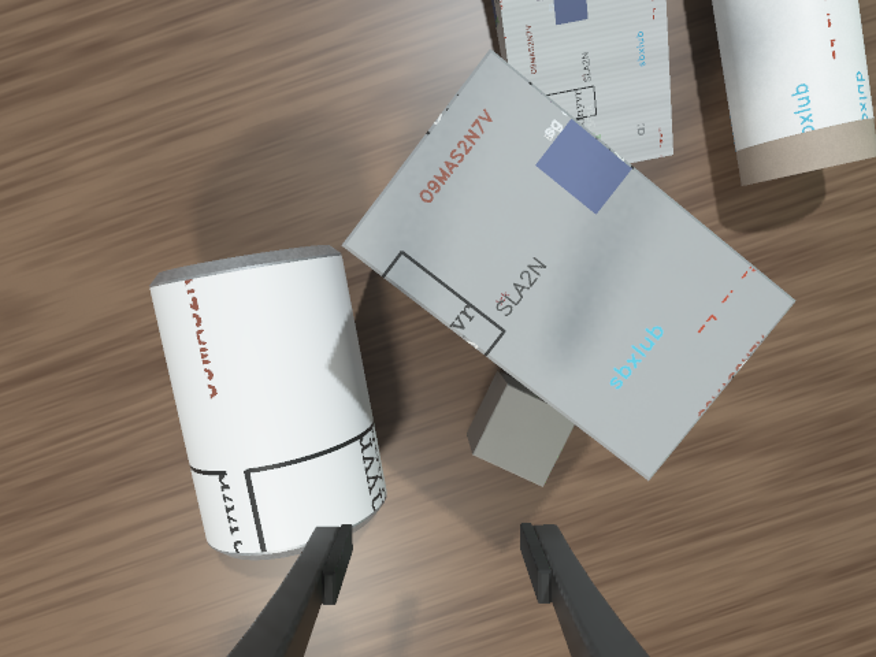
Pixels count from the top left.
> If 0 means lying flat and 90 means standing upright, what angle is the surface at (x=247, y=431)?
5°.
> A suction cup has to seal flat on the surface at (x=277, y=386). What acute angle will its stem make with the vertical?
15°.
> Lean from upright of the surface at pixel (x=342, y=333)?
23°.
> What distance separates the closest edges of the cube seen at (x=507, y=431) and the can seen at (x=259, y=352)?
3.8 centimeters.
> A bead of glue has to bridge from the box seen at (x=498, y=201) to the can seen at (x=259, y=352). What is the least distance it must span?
1.2 centimeters.
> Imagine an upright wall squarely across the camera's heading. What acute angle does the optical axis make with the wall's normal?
83°.
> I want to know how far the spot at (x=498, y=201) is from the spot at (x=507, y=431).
14.0 centimeters.
